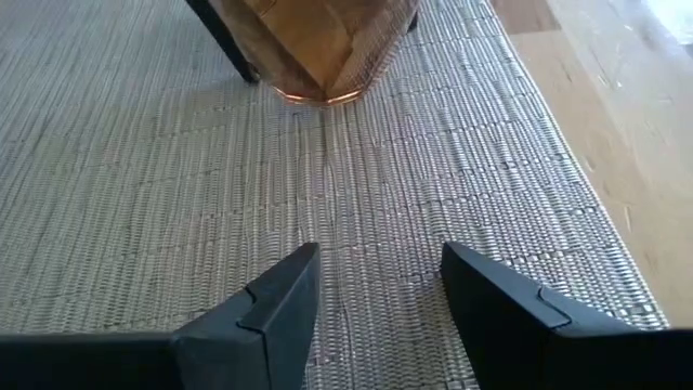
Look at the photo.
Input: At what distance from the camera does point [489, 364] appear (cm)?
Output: Around 7.8 centimeters
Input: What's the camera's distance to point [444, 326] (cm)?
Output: Around 10.3 centimeters
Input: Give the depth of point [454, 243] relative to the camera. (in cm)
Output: Around 10.5 centimeters
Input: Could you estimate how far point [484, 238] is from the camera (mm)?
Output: Around 116 millimeters
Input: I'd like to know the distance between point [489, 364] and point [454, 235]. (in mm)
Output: Around 47 millimeters
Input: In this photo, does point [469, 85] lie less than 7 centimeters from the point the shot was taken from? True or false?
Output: False
